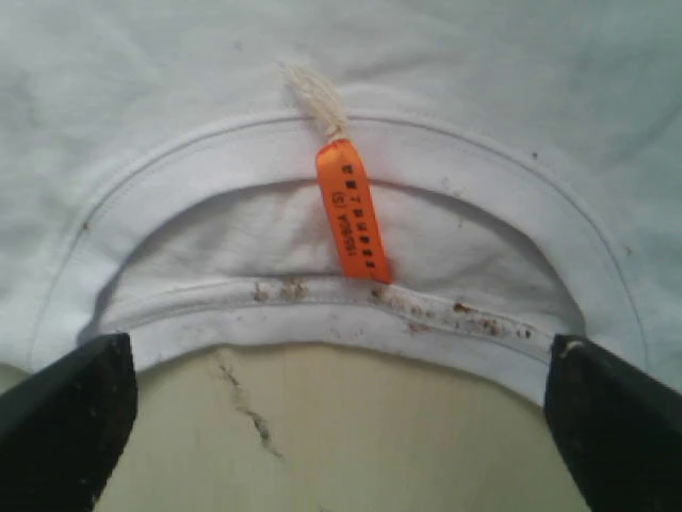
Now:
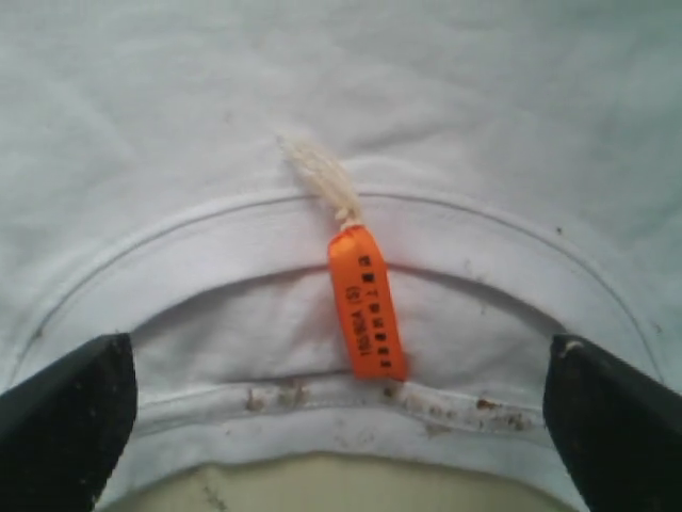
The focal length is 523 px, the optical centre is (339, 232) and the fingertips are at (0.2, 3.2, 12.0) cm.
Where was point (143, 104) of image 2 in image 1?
[166, 32]
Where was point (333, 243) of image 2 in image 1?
[320, 153]
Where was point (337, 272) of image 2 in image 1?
[324, 179]
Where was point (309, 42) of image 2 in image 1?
out of view
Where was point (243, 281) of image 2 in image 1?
[250, 188]
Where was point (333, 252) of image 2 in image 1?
[320, 161]
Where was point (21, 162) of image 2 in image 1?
[69, 81]
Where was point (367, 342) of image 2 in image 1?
[352, 244]
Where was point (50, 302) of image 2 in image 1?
[95, 199]
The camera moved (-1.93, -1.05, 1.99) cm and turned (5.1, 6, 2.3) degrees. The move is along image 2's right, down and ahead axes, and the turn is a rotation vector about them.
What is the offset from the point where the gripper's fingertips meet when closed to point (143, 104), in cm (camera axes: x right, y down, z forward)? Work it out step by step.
Same point in image 1: (166, 32)
Lens distortion: small
Corrected for the turn = (166, 32) rotated by (-5.1, -6, -2.3) degrees = (102, 85)
Shift in x = 102 − 143 = -41 px
Pixels from centre = 102 − 339 = -237 px
Depth = (focal length × move right − pixels from centre × move ahead) / shift = (523 × (-1.93) − (-237) × 1.99) / (-41) = (-1009.39 − (-471.63)) / (-41) = -537.76 / (-41) = 13.1 cm
Right of the camera = (x − centre x) × depth / focal length = (143 − 339) × 13.1 / 523 = -4.9 cm
Down from the camera = (y − centre y) × depth / focal length = (104 − 232) × 13.1 / 523 = -3.2 cm
Offset = (right, down, depth) − fingertips = (-4.9, -3.2, 13.1) − (0.2, 3.2, 12.0) = (-5.1, -6.4, 1.1) cm
Is that point where the fingertips would close? no
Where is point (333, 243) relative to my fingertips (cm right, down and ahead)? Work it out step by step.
Same point in image 1: (320, 153)
Lens distortion: small
Corrected for the turn = (320, 153) rotated by (-5.1, -6, -2.3) degrees = (263, 202)
Shift in x = 263 − 333 = -70 px
Pixels from centre = 263 − 339 = -76 px
Depth = (focal length × move right − pixels from centre × move ahead) / shift = (523 × (-1.93) − (-76) × 1.99) / (-70) = (-1009.39 − (-151.24)) / (-70) = -858.15 / (-70) = 12.3 cm
Right of the camera = (x − centre x) × depth / focal length = (333 − 339) × 12.3 / 523 = -0.1 cm
Down from the camera = (y − centre y) × depth / focal length = (243 − 232) × 12.3 / 523 = 0.3 cm
Offset = (right, down, depth) − fingertips = (-0.1, 0.3, 12.3) − (0.2, 3.2, 12.0) = (-0.3, -2.9, 0.3) cm
Is that point where the fingertips would close? no
